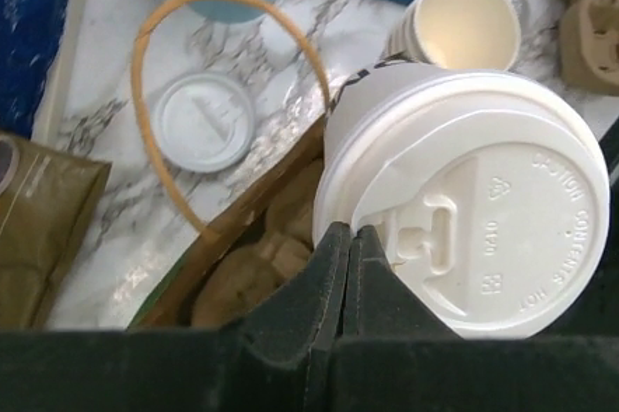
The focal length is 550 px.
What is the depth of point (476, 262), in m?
0.158
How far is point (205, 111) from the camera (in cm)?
50.3
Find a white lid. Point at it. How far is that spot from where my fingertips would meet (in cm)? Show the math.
Where the fingertips would meet: pixel (354, 234), depth ≈ 14.9 cm
White lid: pixel (203, 115), depth ≈ 50.3 cm
Forward = object depth - fingertip depth = 50.3 - 14.9 = 35.4 cm
Right of the fingertips ≈ -15.3 cm
Down from the fingertips ≈ -6.4 cm
Straight-line distance = sqrt(forward^2 + right^2 + down^2) = sqrt(35.4^2 + (-15.3)^2 + (-6.4)^2) = 39.1 cm
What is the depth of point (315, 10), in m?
0.575
